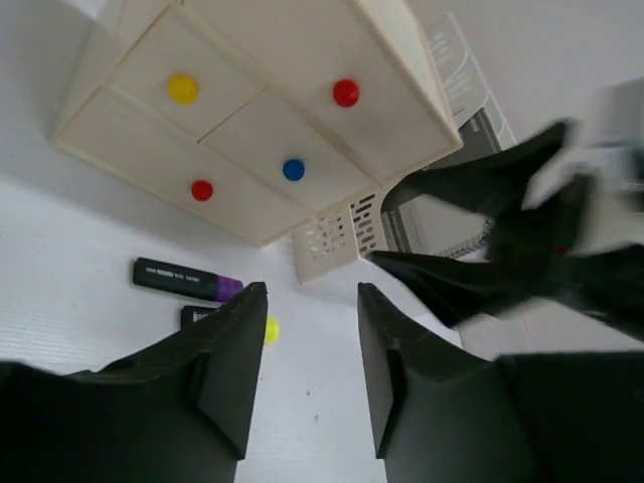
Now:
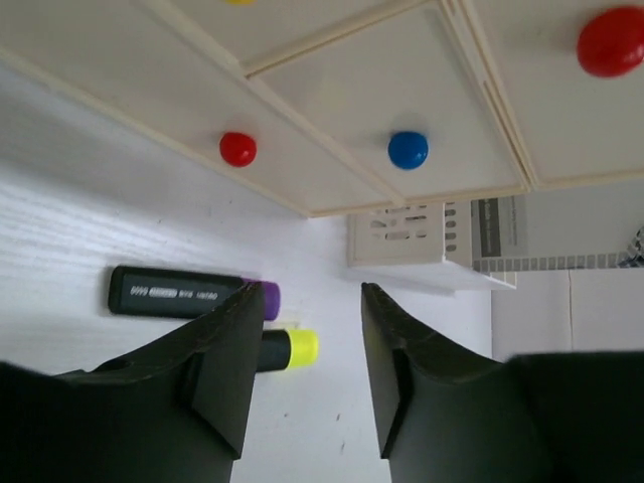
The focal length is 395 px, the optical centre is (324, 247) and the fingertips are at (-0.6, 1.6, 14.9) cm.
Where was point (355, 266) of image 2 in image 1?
[304, 282]
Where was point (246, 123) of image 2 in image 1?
[203, 173]
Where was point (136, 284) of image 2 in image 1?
[148, 266]
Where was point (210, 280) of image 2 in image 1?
[194, 271]
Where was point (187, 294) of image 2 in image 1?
[180, 276]
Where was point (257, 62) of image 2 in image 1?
[200, 133]
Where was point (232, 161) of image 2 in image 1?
[200, 199]
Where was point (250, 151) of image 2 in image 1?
[209, 191]
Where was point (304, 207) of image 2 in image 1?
[257, 238]
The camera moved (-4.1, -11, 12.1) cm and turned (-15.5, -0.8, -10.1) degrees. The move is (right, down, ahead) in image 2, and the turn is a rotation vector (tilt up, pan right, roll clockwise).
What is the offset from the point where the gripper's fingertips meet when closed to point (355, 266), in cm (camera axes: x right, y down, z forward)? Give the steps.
In image 1: (304, 282)
Lens distortion: small
With the camera's turn undone = (304, 282) rotated by (15.5, 0.8, 10.1) degrees = (313, 171)
Parallax in y = 171 - 266 = -95 px
Pixels from centre = 171 - 247 = -76 px
Depth = (focal length · move down - pixels from centre · move ahead) / parallax = (395 · (-11) - (-76) · 12.1) / (-95) = (-4345 - (-919.6)) / (-95) = -3425.4 / (-95) = 36.1 cm
Right of the camera = (x - centre x) · depth / focal length = (355 - 324) · 36.1 / 395 = 2.8 cm
Down from the camera = (y - centre y) · depth / focal length = (266 - 247) · 36.1 / 395 = 1.7 cm
From the fingertips = (right, down, depth) - fingertips = (2.8, 1.7, 36.1) - (-0.6, 1.6, 14.9) = (3.4, 0.1, 21.2) cm
Between the fingers? no
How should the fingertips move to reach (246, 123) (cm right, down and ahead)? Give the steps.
In image 1: (203, 173)
Lens distortion: small
With the camera's turn undone = (203, 173) rotated by (15.5, 0.8, 10.1) degrees = (223, 32)
Parallax in y = 32 - 123 = -91 px
Pixels from centre = 32 - 247 = -215 px
Depth = (focal length · move down - pixels from centre · move ahead) / parallax = (395 · (-11) - (-215) · 12.1) / (-91) = (-4345 - (-2601.5)) / (-91) = -1743.5 / (-91) = 19.2 cm
Right of the camera = (x - centre x) · depth / focal length = (246 - 324) · 19.2 / 395 = -3.8 cm
Down from the camera = (y - centre y) · depth / focal length = (123 - 247) · 19.2 / 395 = -6.0 cm
From the fingertips = (right, down, depth) - fingertips = (-3.8, -6.0, 19.2) - (-0.6, 1.6, 14.9) = (-3.2, -7.6, 4.3) cm
Between the fingers? no
